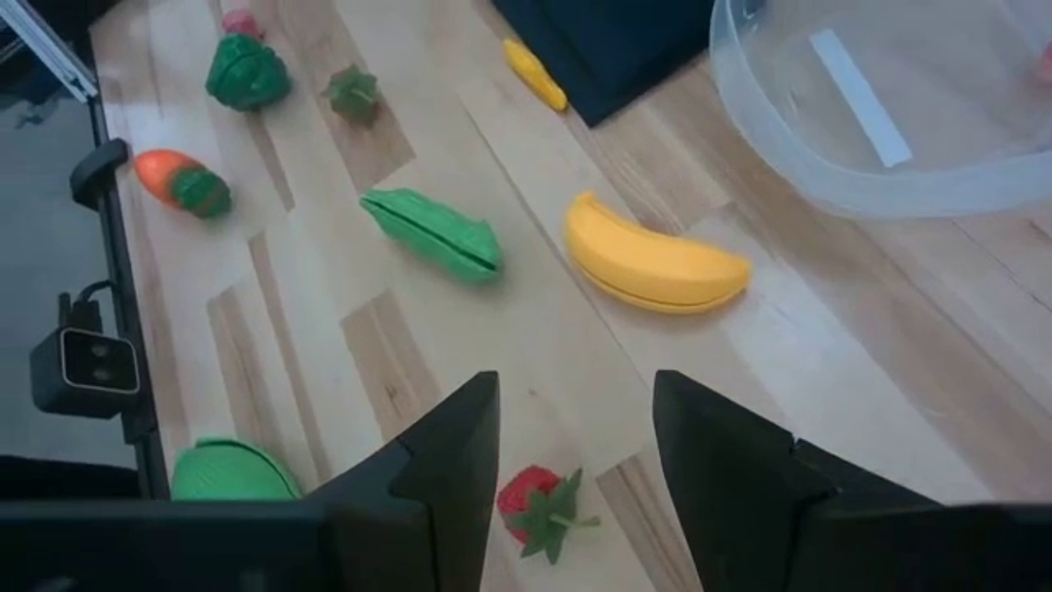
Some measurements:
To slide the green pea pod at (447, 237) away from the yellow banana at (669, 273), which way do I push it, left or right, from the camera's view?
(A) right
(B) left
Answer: (B) left
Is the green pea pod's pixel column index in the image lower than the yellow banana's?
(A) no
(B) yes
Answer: (B) yes
